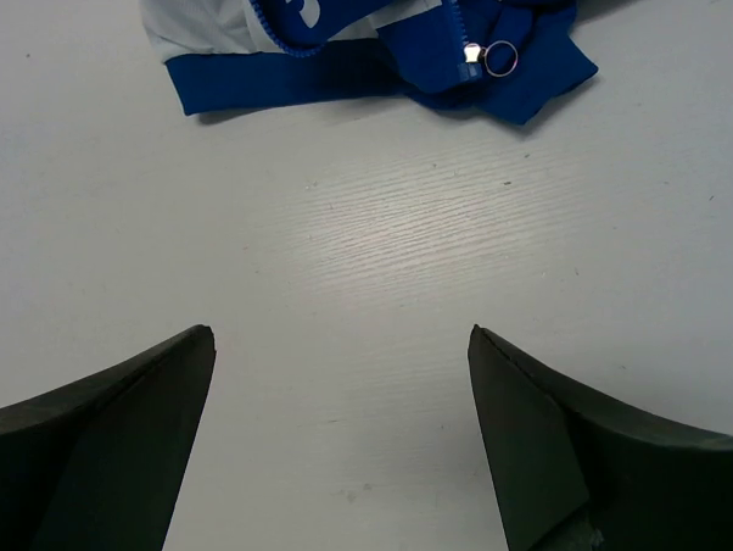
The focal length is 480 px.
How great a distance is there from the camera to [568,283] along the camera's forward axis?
31.2cm

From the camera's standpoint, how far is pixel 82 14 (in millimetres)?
436

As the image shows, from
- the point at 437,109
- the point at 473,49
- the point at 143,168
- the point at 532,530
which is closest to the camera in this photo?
the point at 532,530

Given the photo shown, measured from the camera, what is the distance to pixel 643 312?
0.298 m

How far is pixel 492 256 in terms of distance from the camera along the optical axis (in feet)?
1.069

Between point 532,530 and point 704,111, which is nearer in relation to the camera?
point 532,530

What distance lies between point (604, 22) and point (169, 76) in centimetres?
31.8

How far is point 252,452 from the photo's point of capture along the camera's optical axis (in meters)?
0.369

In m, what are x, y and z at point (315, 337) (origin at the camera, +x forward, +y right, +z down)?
(0.359, -0.038, 0.046)

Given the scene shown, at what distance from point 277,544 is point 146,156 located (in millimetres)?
335

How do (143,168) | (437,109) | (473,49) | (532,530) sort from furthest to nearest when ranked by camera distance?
(143,168) > (437,109) > (473,49) > (532,530)

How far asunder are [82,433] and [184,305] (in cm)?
33.0

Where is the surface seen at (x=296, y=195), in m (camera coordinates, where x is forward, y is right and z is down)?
(0.368, -0.054, -0.061)

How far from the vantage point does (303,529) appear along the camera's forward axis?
35.4 centimetres

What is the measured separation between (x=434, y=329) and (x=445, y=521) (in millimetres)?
132

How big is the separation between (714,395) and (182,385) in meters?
0.307

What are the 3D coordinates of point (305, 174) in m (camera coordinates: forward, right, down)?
(0.367, -0.047, -0.077)

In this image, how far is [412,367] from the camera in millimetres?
338

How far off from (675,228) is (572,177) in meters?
0.069

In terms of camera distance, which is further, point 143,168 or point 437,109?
point 143,168

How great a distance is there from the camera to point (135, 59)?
417 mm

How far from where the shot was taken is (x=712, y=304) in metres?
0.287

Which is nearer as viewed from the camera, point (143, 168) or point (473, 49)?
point (473, 49)
